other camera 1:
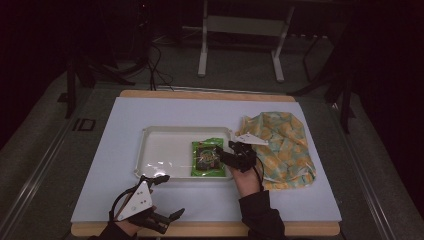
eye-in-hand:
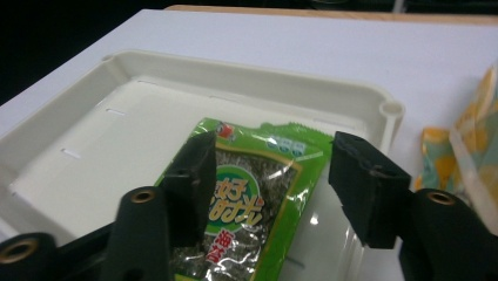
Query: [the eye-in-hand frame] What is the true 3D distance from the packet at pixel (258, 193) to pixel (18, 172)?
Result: 0.25 m or so.
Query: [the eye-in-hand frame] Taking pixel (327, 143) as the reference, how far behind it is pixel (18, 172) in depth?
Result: Roughly 0.07 m.
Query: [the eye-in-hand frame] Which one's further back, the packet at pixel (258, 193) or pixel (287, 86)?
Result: I think pixel (287, 86).
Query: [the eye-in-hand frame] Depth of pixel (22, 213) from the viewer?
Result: Approximately 0.22 m.
